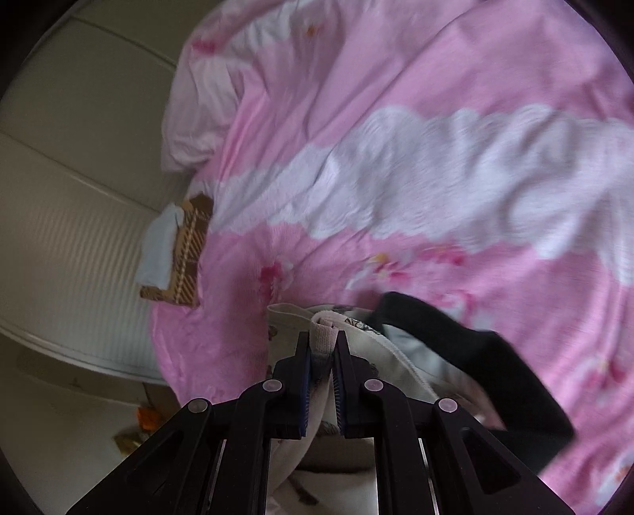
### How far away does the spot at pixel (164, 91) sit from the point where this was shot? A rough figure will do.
0.93 m

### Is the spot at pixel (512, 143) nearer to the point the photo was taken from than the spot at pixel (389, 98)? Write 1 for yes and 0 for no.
1

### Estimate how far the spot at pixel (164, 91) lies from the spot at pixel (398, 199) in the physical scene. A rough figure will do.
1.61 m

